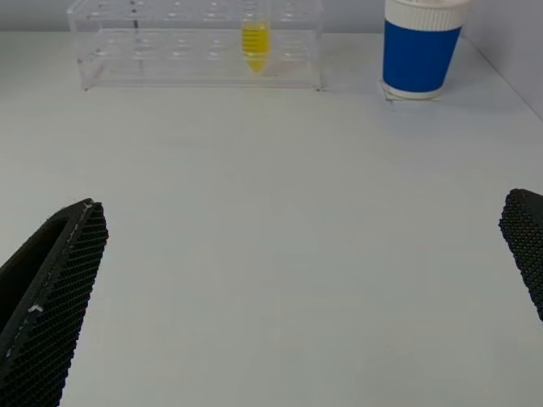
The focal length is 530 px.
Query: Which has the larger depth value, point (431, 106) or point (128, 258)?
Result: Point (431, 106) lies farther out.
Query: Depth-wise, point (256, 237) or point (275, 98): which comes first?
Result: Point (256, 237) is nearer.
Query: What distance separates point (280, 47) from the camera? [m]
Result: Looks like 0.538 m.
Query: So how far is point (128, 258) from point (280, 47)? [m]
Result: My estimate is 0.305 m.
Query: Length of the straight line joining point (333, 308) and point (256, 237)? [m]
Result: Close to 0.076 m.
Query: Which is the more faraway one, point (88, 53) or point (333, 308)?
Result: The more distant is point (88, 53).
Query: Kindly provide the distance between point (88, 53) and point (275, 98). [m]
Result: My estimate is 0.191 m.
